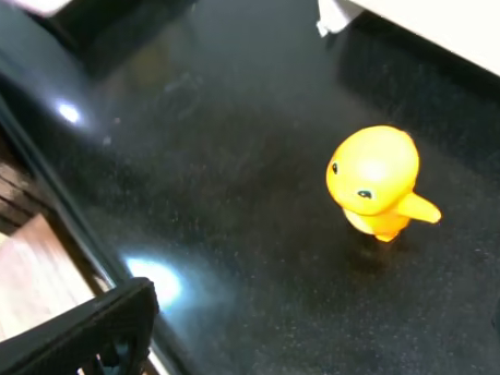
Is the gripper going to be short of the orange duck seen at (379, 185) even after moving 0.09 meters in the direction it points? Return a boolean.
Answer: true
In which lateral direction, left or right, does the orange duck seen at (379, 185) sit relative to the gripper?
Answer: right
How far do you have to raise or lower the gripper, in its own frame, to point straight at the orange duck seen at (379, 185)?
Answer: down by 0.031 meters
